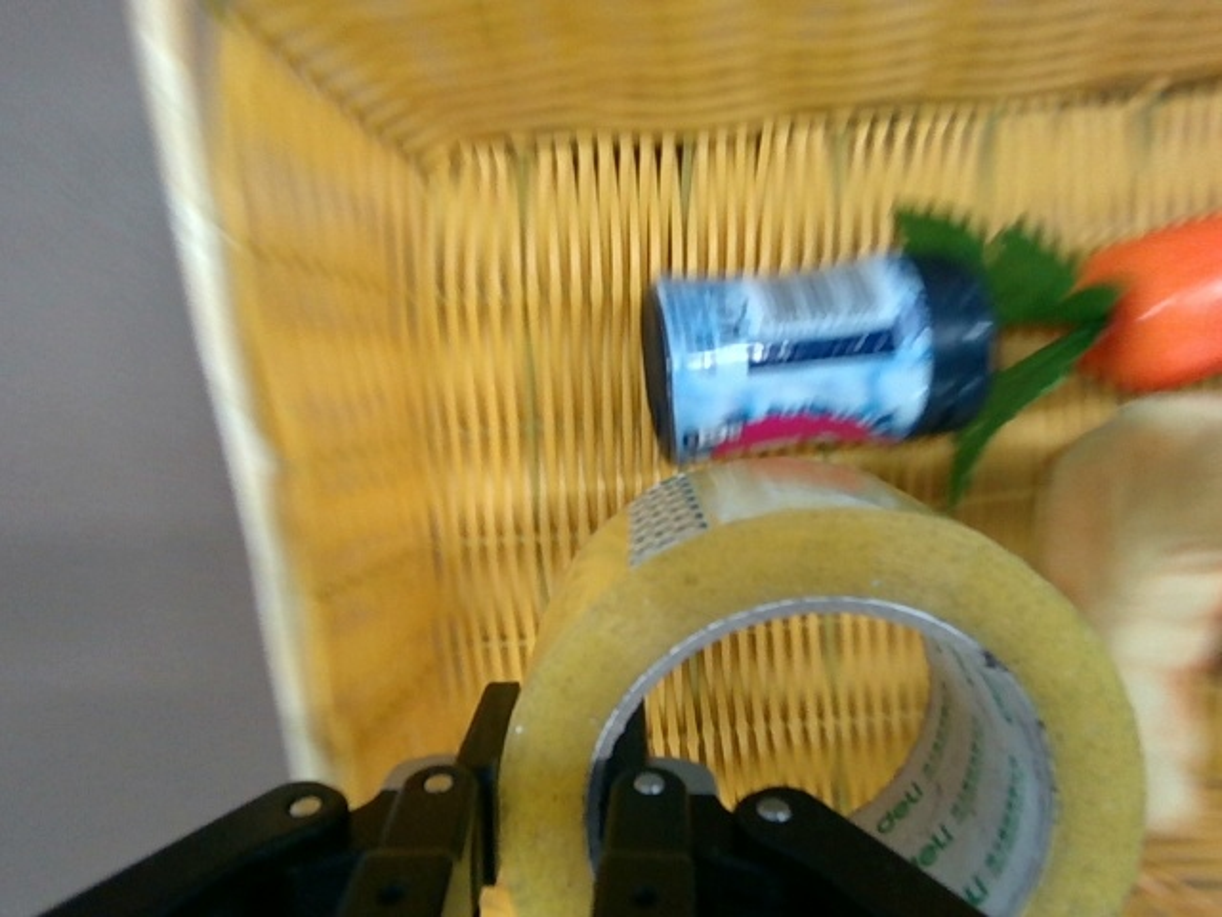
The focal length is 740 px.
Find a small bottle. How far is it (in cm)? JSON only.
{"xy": [871, 348], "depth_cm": 16.6}
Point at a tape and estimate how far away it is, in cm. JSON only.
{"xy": [1012, 801], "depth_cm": 13.4}
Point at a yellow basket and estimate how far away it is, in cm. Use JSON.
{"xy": [434, 199], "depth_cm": 20.0}
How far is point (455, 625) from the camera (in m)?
0.22
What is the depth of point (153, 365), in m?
0.21
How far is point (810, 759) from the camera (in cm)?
23.5
